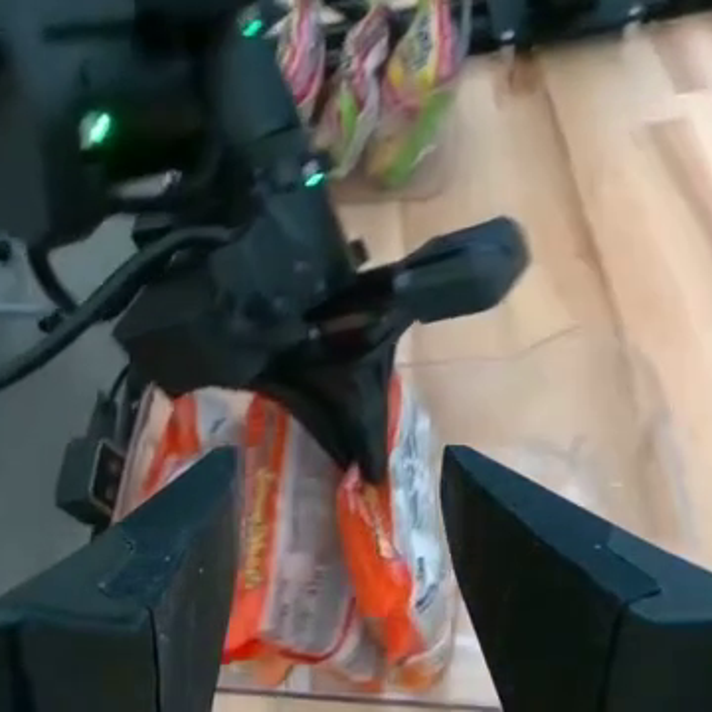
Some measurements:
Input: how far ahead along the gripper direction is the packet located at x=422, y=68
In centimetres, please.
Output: Something like 42 centimetres.
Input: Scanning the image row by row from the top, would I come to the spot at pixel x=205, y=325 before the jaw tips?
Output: Yes.
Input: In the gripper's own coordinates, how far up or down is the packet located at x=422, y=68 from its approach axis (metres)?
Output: You'd move 0.09 metres up.
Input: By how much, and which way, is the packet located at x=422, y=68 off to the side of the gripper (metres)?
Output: 0.09 metres to the right, approximately.
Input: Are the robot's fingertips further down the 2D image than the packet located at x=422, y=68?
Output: Yes.
